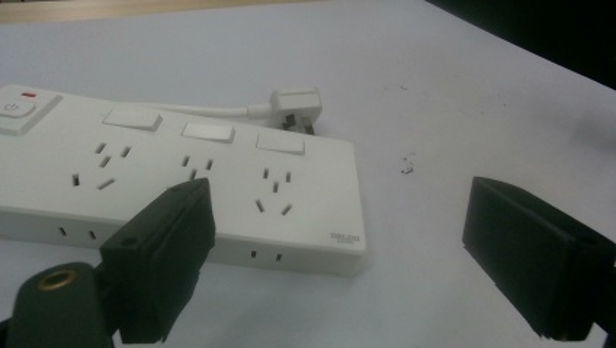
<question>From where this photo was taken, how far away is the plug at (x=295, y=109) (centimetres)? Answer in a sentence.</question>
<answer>The plug at (x=295, y=109) appears at a camera distance of 22.1 cm.</answer>
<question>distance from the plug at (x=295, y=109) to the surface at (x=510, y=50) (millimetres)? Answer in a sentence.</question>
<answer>Taking depth into account, the plug at (x=295, y=109) and the surface at (x=510, y=50) are 456 mm apart.</answer>
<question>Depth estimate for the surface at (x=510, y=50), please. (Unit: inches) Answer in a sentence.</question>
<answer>The range from the camera to the surface at (x=510, y=50) is 19.5 in.</answer>
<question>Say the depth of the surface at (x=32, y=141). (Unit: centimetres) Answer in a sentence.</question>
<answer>The distance from the camera to the surface at (x=32, y=141) is 16.1 cm.</answer>
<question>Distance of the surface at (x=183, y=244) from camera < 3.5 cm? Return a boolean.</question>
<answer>False</answer>
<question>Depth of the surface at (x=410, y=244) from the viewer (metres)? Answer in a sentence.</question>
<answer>The z-distance from the camera to the surface at (x=410, y=244) is 0.196 m.</answer>
